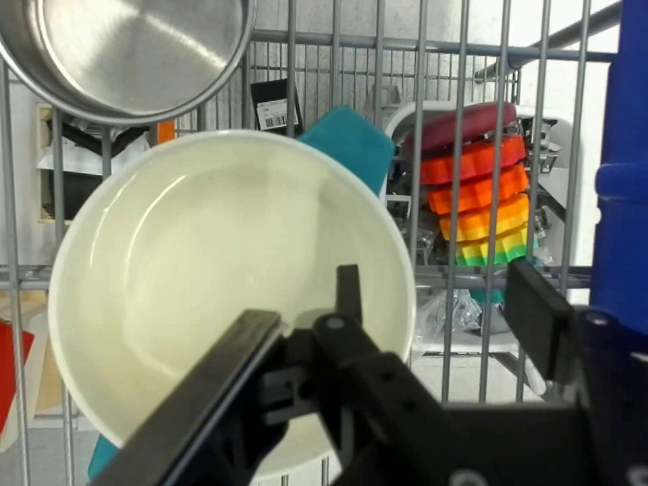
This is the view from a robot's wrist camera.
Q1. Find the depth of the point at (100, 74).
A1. Around 0.213 m

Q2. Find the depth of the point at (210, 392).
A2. Around 0.098 m

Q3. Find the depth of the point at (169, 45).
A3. Around 0.215 m

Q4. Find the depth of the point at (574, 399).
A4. Around 0.104 m

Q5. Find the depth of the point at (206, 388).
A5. Around 0.100 m

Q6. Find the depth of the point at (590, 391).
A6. Around 0.089 m

